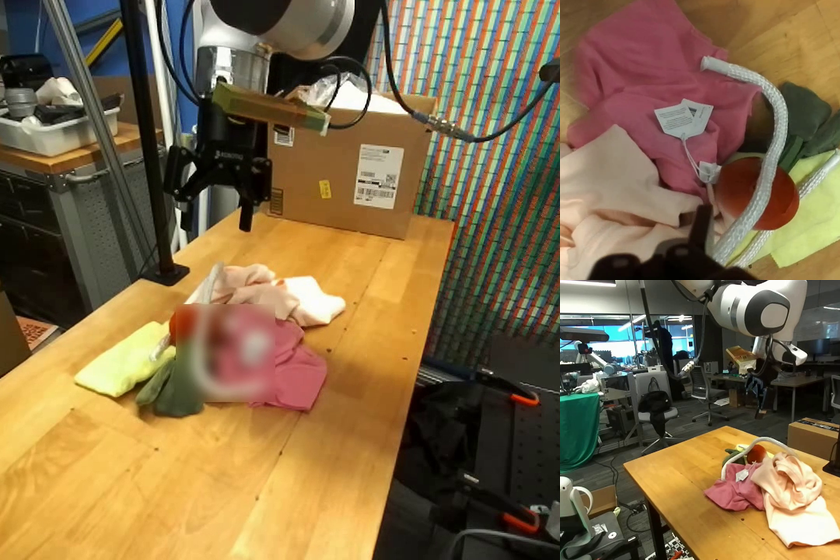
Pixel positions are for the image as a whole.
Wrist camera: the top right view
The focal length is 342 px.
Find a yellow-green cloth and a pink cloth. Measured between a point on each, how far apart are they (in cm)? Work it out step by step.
Yellow-green cloth: at (839, 206), depth ≈ 37.7 cm
Pink cloth: at (638, 88), depth ≈ 33.4 cm
Gap in the image plane ≈ 24.0 cm
Depth gap = 37.7 - 33.4 = 4.3 cm
Distance = √(gap in the image plane² + depth gap²) = √(24.0² + 4.3²) = 24.4 cm
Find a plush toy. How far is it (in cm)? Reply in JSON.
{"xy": [785, 201], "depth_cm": 31.1}
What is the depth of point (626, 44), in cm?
33.3
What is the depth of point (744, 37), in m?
0.38
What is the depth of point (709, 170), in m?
0.32
